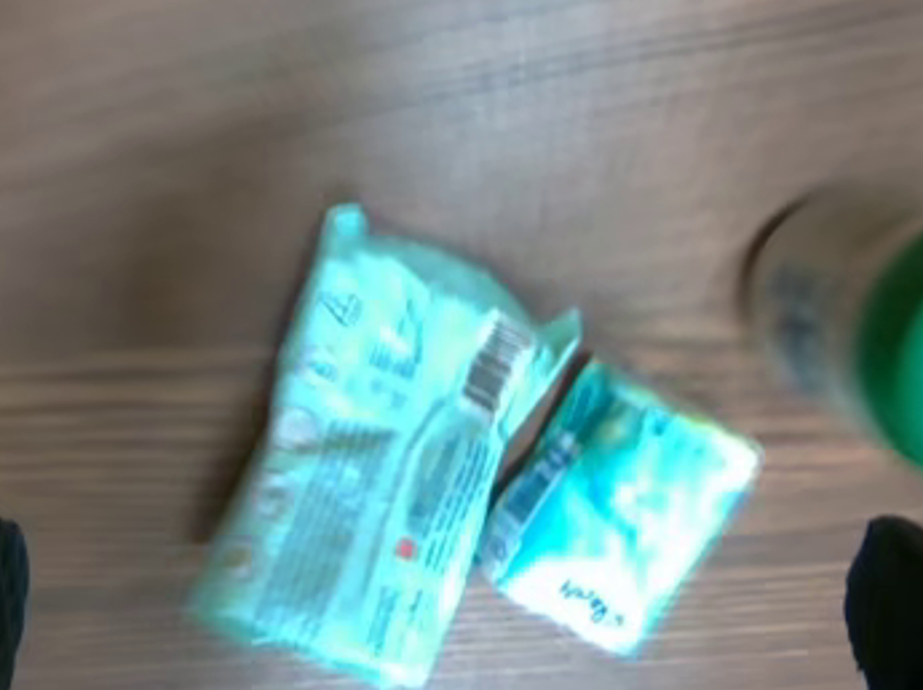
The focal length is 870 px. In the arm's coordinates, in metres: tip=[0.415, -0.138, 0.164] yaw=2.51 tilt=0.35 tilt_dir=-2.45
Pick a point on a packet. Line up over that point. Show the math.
Packet: pixel (418, 362)
Where the gripper would land: (374, 309)
Error right in the image ≈ 0.012 m
Error up in the image ≈ -0.015 m
Image right, in the arm's axes = (cos(yaw), sin(yaw)) = (cos(2.51), sin(2.51)) = (-0.807, 0.590)
Image up, in the arm's axes = (-sin(yaw), cos(yaw)) = (-0.590, -0.807)
Move = error right × image right + error up × image up = 0.012 × (-0.807, 0.590) + (-0.015) × (-0.590, -0.807) = (-0.001, 0.019) m
New position = tip + move = (0.415, -0.138) + (-0.001, 0.019) = (0.414, -0.119) m
Length of the move = √((-0.001)² + 0.019²) = 0.019 m
Lined up before moving (within 0.02 m)? 0.019 < 0.02, so yes
